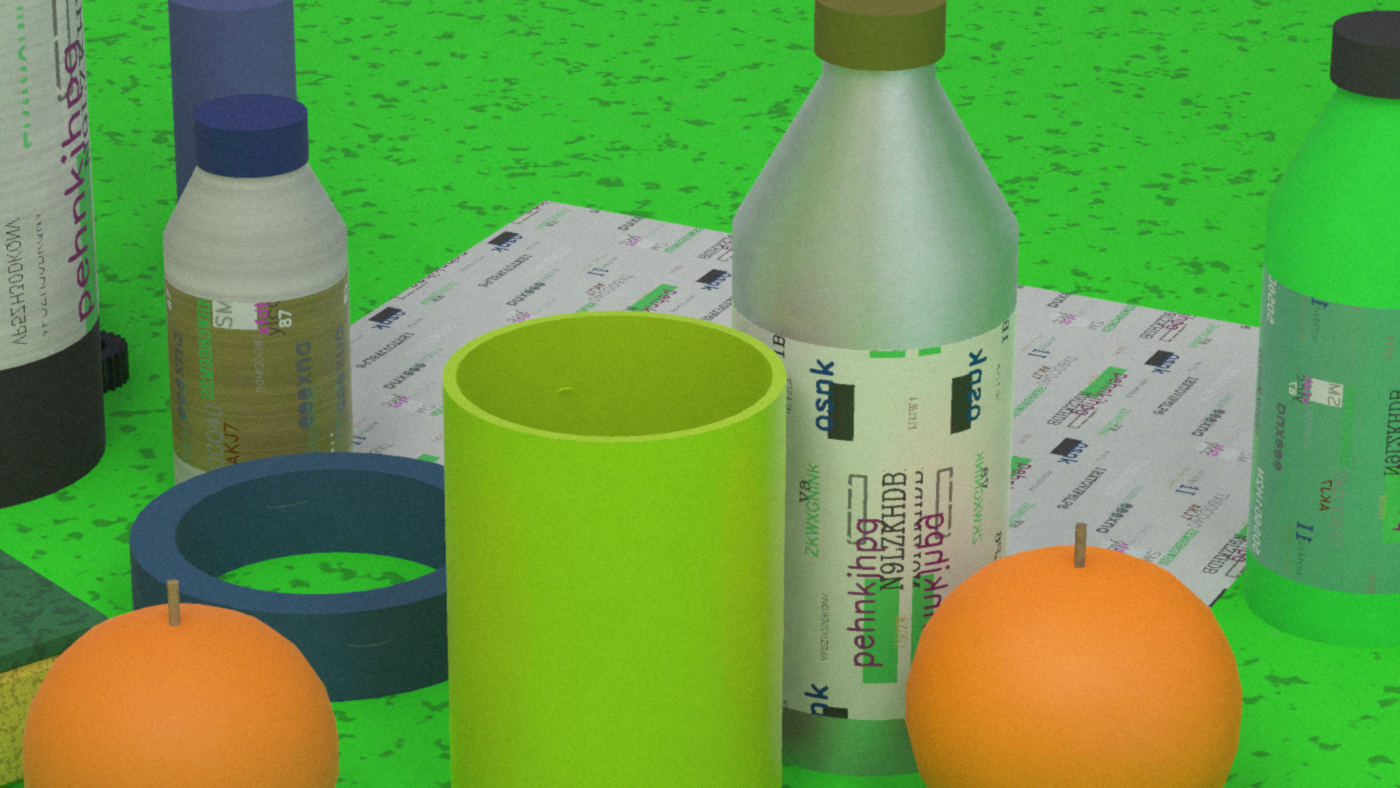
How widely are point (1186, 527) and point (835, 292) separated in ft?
0.69

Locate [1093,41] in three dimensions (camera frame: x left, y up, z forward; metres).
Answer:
(-0.142, 0.127, 1.507)

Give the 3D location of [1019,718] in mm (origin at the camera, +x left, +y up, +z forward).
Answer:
(-70, -71, 908)

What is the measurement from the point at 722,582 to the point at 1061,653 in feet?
0.25

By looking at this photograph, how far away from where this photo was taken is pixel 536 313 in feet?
4.13

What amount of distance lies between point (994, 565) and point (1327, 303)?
132mm

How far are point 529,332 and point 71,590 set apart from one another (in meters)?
0.19

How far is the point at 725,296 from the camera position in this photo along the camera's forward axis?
4.171ft

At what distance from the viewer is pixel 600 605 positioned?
908 millimetres

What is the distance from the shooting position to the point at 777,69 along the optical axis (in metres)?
1.48

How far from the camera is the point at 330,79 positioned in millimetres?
1463

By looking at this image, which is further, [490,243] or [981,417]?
[490,243]

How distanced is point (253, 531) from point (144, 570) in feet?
0.20

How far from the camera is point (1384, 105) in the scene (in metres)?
1.01

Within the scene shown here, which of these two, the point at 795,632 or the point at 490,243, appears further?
the point at 490,243

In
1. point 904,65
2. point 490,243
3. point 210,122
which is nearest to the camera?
point 904,65

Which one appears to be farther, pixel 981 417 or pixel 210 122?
pixel 210 122

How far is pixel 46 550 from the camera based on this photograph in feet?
3.61

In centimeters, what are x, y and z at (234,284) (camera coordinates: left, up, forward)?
(12.1, 2.9, 108.7)

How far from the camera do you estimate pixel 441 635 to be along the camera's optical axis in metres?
1.02

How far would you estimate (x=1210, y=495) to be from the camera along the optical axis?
1.14 meters

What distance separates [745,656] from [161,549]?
0.19 metres

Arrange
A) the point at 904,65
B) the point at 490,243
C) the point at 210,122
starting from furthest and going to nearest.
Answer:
the point at 490,243
the point at 210,122
the point at 904,65
